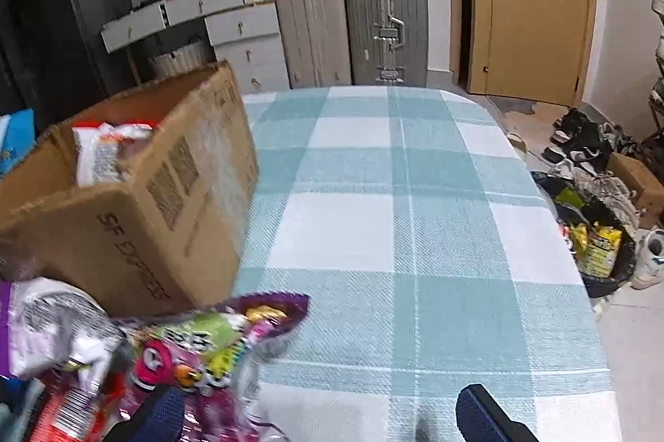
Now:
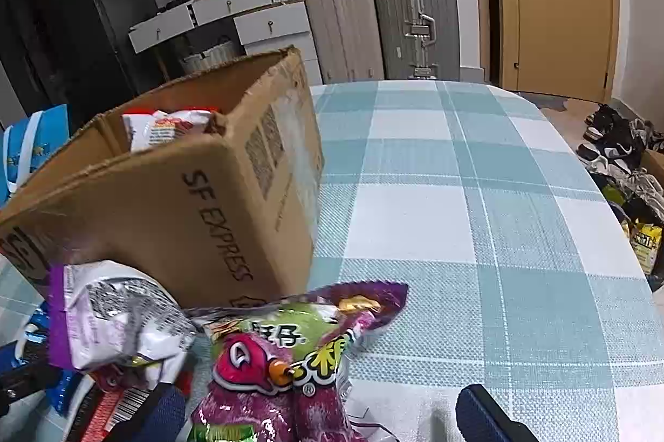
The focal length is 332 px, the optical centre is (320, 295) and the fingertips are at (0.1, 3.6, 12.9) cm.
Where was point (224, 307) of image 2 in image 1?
[145, 316]
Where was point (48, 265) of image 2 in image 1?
[3, 278]
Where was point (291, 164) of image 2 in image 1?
[209, 185]
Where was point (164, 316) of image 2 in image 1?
[92, 324]
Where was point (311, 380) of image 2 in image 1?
[207, 382]
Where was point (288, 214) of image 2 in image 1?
[204, 234]
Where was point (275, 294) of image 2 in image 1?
[188, 306]
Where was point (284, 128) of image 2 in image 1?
[201, 152]
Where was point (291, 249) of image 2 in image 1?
[208, 265]
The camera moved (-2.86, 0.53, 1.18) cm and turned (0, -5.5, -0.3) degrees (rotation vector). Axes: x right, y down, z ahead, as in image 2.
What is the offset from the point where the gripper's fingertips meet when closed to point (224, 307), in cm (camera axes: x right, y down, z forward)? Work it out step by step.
Match in image 1: (145, 316)
Lens distortion: too large to triangulate
Depth ≈ 15.1 cm
Right of the camera = (x - centre x) · depth / focal length = (224 - 320) · 15.1 / 332 = -4.4 cm
Down from the camera = (y - centre y) · depth / focal length = (307 - 295) · 15.1 / 332 = 0.5 cm
Offset = (right, down, depth) - fingertips = (-4.4, 0.5, 15.1) - (0.1, 3.6, 12.9) = (-4.5, -3.1, 2.2) cm
Is that point where the fingertips would close? no
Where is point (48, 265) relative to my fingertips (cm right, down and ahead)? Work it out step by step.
Match in image 1: (3, 278)
Lens distortion: too large to triangulate
Depth ≈ 14.8 cm
Right of the camera ≈ -16.3 cm
Down from the camera ≈ -1.8 cm
Offset = (right, down, depth) - fingertips = (-16.3, -1.8, 14.8) - (0.1, 3.6, 12.9) = (-16.4, -5.4, 1.9) cm
Is that point where the fingertips would close? no
